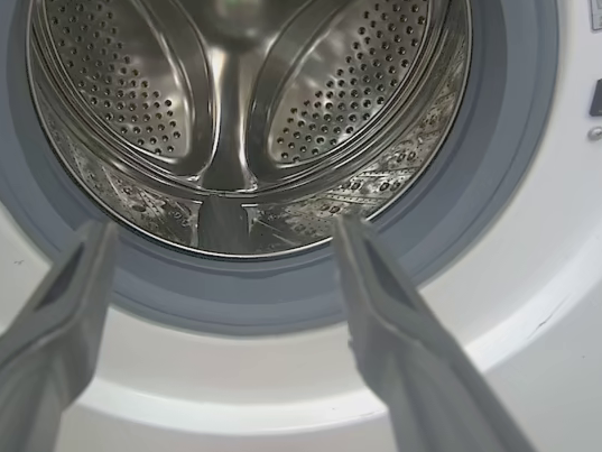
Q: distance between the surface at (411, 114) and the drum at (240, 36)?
9.4 inches
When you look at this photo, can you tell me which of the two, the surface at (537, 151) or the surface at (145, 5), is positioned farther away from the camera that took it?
The surface at (145, 5)
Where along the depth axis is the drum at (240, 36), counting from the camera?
26.2 inches
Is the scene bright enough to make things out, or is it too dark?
It is bright enough to make things out clearly.
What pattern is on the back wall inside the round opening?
It has groups of small round holes.
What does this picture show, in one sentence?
Two grey gripper fingers reach towards the open front of a white washing machine, with its metal drum visible inside.
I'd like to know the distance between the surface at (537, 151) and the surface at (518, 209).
1.6 inches
